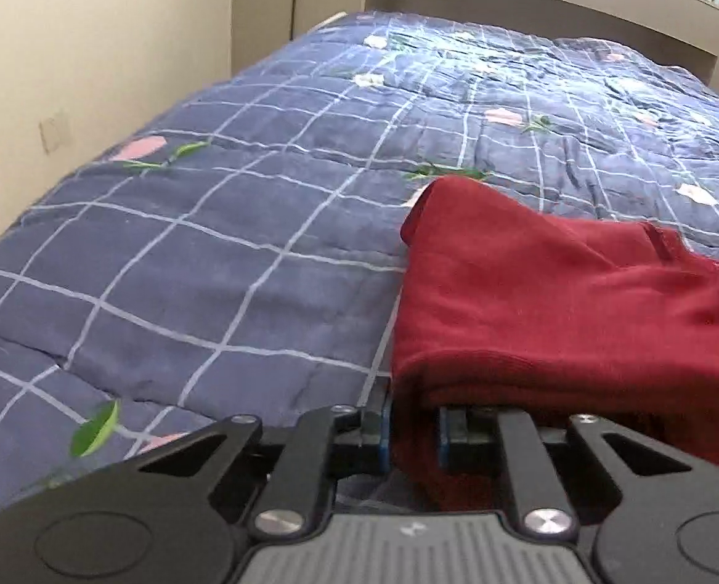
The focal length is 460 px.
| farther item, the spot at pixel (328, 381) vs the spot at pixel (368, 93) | the spot at pixel (368, 93) |
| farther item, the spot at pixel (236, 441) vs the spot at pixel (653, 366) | the spot at pixel (653, 366) |
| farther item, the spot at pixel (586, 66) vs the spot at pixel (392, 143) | the spot at pixel (586, 66) |
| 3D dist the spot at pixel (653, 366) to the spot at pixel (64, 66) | 127.7 cm |
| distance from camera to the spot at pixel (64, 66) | 87.2 cm |
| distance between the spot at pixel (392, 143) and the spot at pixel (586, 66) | 69.9 cm |
